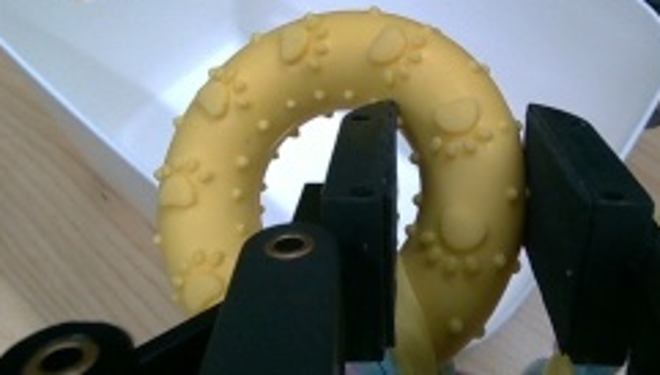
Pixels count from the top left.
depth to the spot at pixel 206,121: 10.9 centimeters
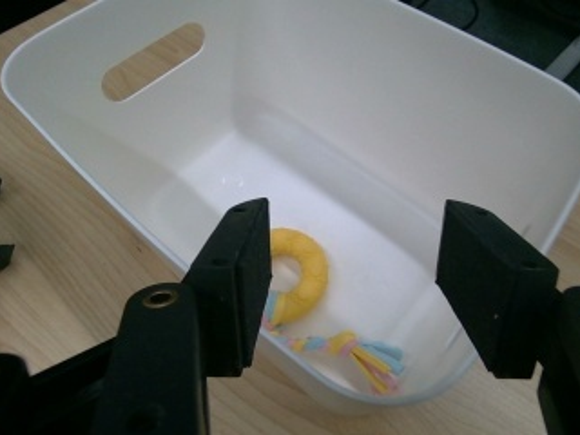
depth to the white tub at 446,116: 23.9 centimeters
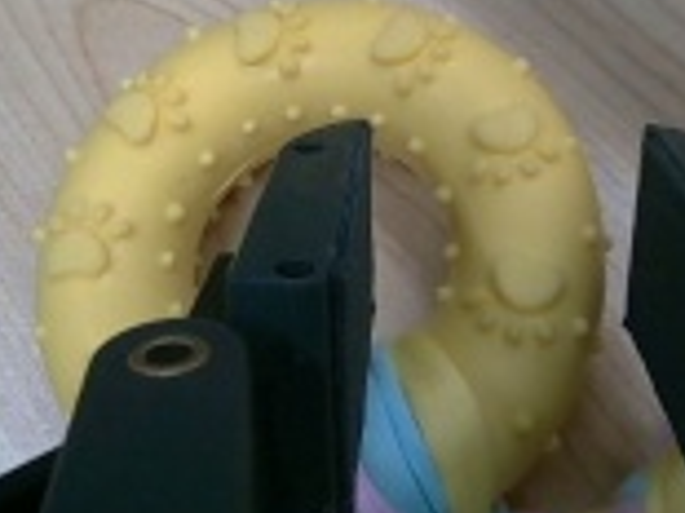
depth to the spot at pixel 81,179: 10.5 centimeters
